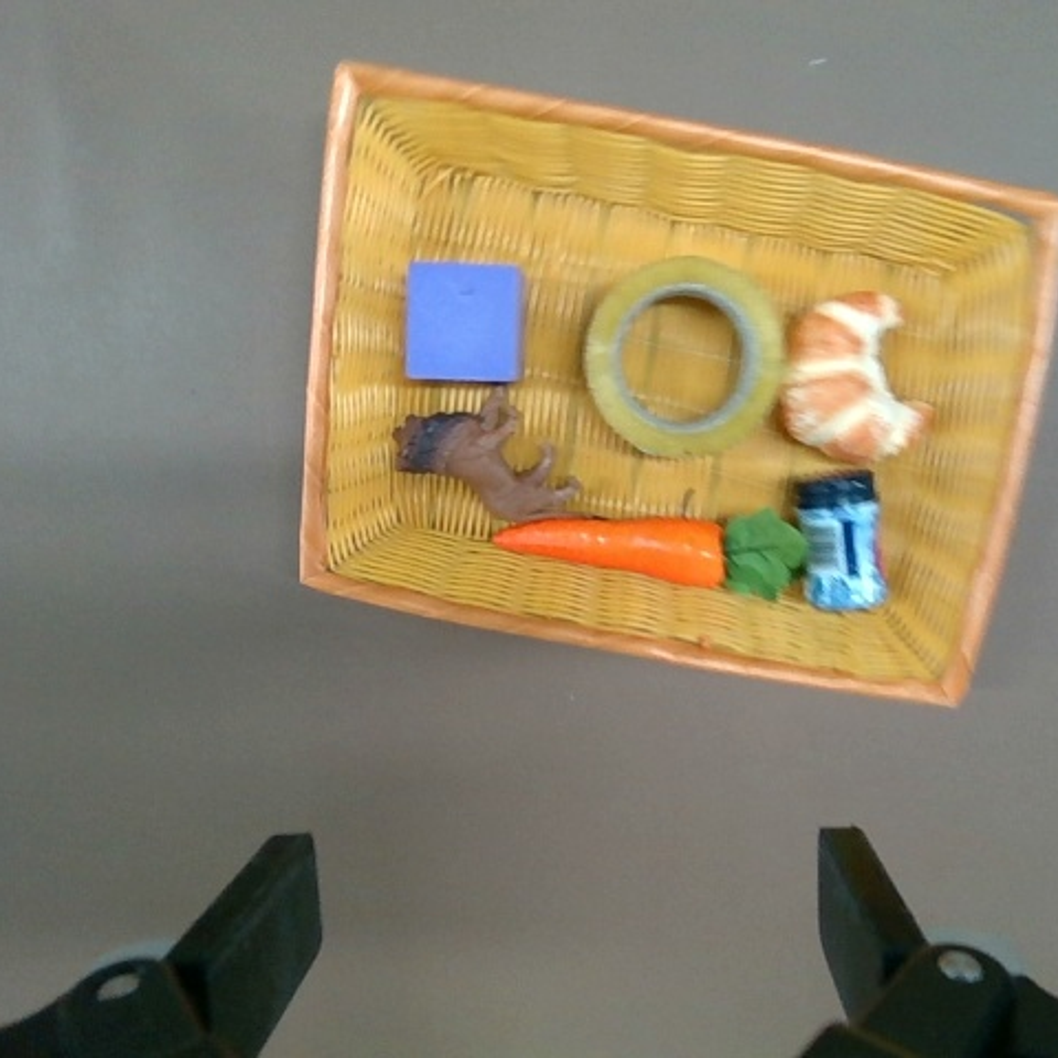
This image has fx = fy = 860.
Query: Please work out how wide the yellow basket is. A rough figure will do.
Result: Around 400 mm
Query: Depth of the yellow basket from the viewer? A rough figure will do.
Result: Around 497 mm
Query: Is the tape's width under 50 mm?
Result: No
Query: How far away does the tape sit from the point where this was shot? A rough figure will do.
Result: Around 474 mm
